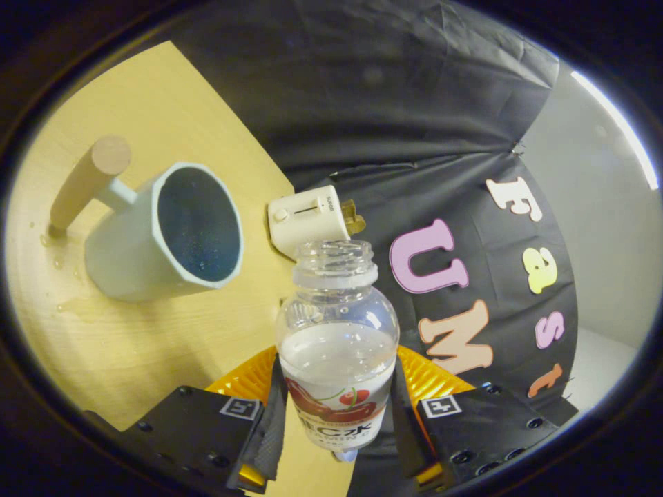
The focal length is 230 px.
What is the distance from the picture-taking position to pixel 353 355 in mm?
88

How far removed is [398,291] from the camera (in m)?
0.86

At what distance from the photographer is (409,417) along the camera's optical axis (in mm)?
58

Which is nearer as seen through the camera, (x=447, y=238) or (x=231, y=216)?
(x=231, y=216)

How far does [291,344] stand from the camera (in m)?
0.10

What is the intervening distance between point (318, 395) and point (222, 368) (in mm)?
132

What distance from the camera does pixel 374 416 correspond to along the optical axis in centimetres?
9.6

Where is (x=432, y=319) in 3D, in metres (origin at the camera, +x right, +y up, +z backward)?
(0.397, -0.321, -0.787)

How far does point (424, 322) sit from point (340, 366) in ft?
2.74

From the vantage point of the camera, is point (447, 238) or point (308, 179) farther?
point (308, 179)

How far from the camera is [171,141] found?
8.48 inches

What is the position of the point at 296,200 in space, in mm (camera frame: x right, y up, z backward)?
(-79, 125, -499)

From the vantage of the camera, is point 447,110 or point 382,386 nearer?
point 382,386

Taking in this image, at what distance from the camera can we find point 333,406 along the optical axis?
0.09 metres

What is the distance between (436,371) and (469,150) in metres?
1.41

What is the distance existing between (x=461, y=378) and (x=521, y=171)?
1429 millimetres

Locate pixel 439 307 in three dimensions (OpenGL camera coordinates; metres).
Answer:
(0.429, -0.268, -0.801)

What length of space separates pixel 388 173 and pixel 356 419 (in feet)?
3.87

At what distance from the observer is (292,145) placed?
875mm

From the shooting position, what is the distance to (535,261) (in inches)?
30.86

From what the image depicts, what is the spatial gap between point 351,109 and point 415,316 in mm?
976

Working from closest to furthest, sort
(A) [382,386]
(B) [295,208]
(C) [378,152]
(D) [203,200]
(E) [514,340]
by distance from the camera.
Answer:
(A) [382,386] → (D) [203,200] → (B) [295,208] → (E) [514,340] → (C) [378,152]

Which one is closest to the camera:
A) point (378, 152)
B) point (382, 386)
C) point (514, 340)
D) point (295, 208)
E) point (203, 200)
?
point (382, 386)
